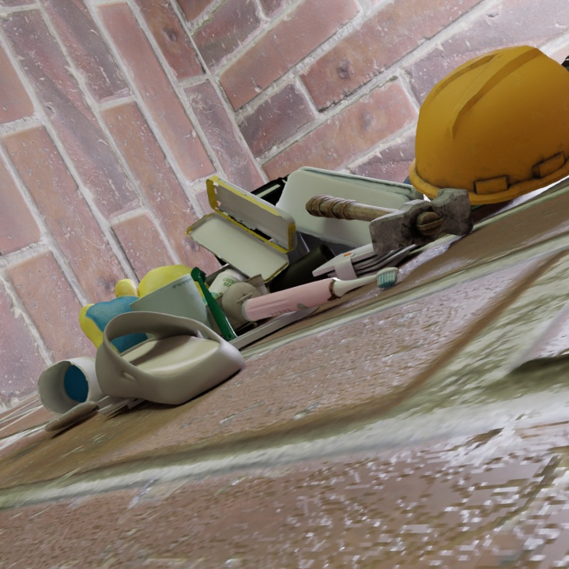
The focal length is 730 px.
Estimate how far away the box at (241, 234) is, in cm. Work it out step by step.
Opposite edges: (198, 220), (288, 265)
True size parallel to the image plane: about 15.3 cm
Size in pixels = sqrt((288 - 198)^2 + (265 - 220)^2) = 101 px
Depth = focal length * true size / size in pixels = 730 * 15.3 / 101 = 110.6 cm
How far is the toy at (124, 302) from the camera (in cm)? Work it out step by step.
Opposite edges: (90, 340), (192, 268)
True size parallel to the image plane: about 19.2 cm
Size in pixels = sqrt((192 - 90)^2 + (340 - 268)^2) = 125 px
Depth = focal length * true size / size in pixels = 730 * 19.2 / 125 = 112.1 cm
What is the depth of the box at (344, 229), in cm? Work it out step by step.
Opposite edges: (288, 175), (423, 198)
True size parallel to the image plane: about 19.9 cm
Size in pixels = sqrt((423 - 288)^2 + (198 - 175)^2) = 137 px
Depth = focal length * true size / size in pixels = 730 * 19.9 / 137 = 106.0 cm
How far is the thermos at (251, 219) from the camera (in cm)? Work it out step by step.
Opposite edges: (206, 184), (296, 241)
True size parallel to the image plane: about 18.1 cm
Size in pixels = sqrt((296 - 206)^2 + (241 - 184)^2) = 107 px
Depth = focal length * true size / size in pixels = 730 * 18.1 / 107 = 123.5 cm
